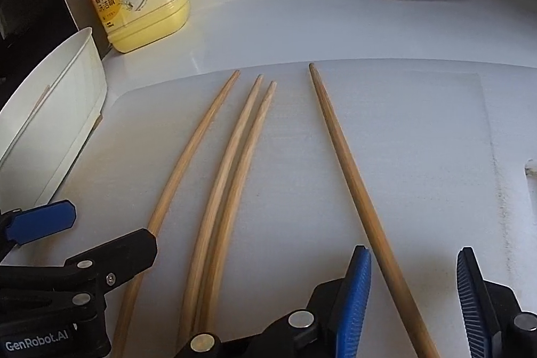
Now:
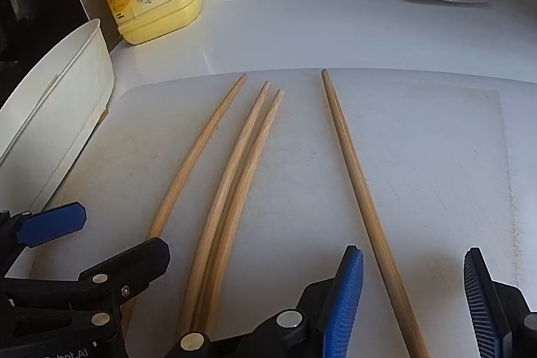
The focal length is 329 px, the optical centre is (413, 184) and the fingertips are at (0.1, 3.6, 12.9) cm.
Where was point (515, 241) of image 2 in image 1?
[501, 204]
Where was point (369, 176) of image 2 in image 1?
[356, 156]
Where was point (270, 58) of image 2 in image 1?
[260, 56]
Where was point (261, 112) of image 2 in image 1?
[255, 103]
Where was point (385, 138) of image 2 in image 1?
[372, 121]
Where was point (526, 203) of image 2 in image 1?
[510, 170]
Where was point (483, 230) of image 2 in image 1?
[470, 196]
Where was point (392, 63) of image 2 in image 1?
[376, 55]
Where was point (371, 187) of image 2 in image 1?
[359, 165]
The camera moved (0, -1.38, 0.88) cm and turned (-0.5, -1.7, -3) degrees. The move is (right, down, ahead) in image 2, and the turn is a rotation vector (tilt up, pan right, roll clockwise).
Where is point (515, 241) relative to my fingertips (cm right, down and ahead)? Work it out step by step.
In image 1: (501, 204)
Lens distortion: small
With the camera's turn undone = (501, 204) rotated by (0.5, 1.7, 3) degrees = (510, 206)
Disparity in y = 206 − 241 = -35 px
Pixels from centre = 206 − 184 = 22 px
Depth = (focal length × move down − pixels from centre × move ahead) ÷ disparity = (329 × (-1.38) − 22 × 0.88) ÷ (-35) = (-454.02 − 19.36) ÷ (-35) = -473.38 ÷ (-35) = 13.5 cm
Right of the camera ≈ 4.4 cm
Down from the camera ≈ 2.5 cm
From the fingertips = (right, down, depth) − fingertips = (4.4, 2.5, 13.5) − (0.1, 3.6, 12.9) = (4.3, -1.1, 0.6) cm
Between the fingers? maybe
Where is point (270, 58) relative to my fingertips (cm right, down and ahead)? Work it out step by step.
In image 1: (260, 56)
Lens distortion: too large to triangulate
Depth by eye ≈ 23.5 cm
Right of the camera ≈ -11.6 cm
Down from the camera ≈ -10.2 cm
From the fingertips = (right, down, depth) − fingertips = (-11.6, -10.2, 23.5) − (0.1, 3.6, 12.9) = (-11.7, -13.8, 10.6) cm
Between the fingers? no
